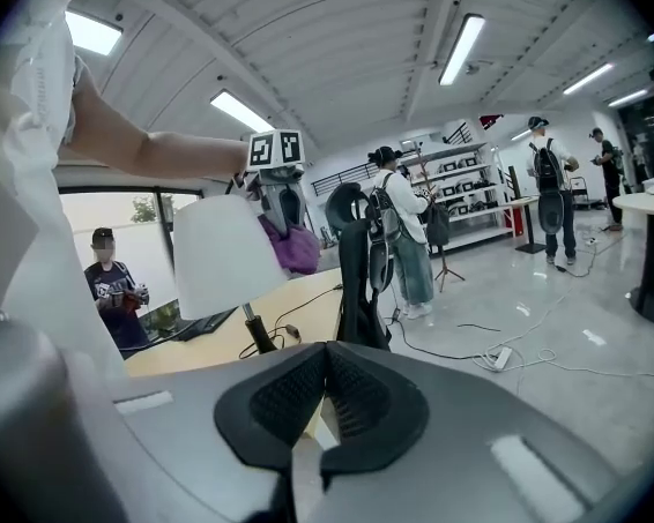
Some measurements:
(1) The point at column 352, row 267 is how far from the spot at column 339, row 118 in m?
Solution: Approximately 3.30 m.
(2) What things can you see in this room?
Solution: Lamp, desk, people, backpacks, shelves, cables, ceiling lights
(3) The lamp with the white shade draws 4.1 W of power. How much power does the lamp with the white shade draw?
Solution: The lamp with the white shade draws 4.1 W.
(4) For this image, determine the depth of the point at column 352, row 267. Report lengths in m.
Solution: 0.50 m from the camera.
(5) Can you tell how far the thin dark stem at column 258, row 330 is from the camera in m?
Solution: I'd say 0.32 m.
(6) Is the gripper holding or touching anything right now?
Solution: Nothing, as far as can be seen
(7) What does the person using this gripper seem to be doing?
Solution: Apparently working with grippers at a desk
